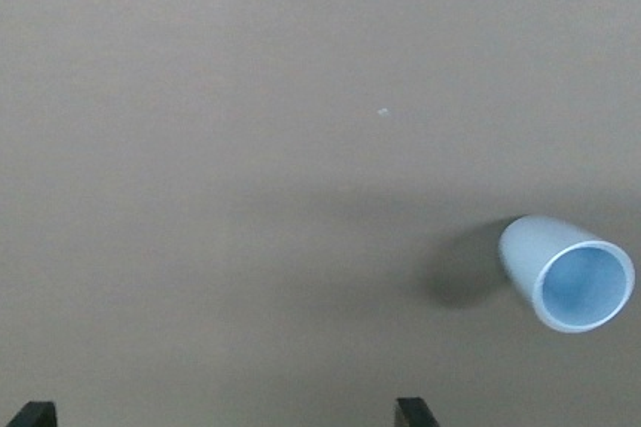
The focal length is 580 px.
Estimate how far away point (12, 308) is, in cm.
56.6
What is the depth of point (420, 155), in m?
0.527
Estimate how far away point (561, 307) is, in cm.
51.0
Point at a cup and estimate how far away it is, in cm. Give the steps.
Pixel: (573, 275)
Edge pixels: (540, 319), (582, 230)
Span in the image = sqrt((582 - 540)^2 + (319 - 230)^2) = 98 px
True span ≈ 8.3 cm
Distance = focal length * true span / span in the image = 580 * 8.3 / 98 = 49.1 cm
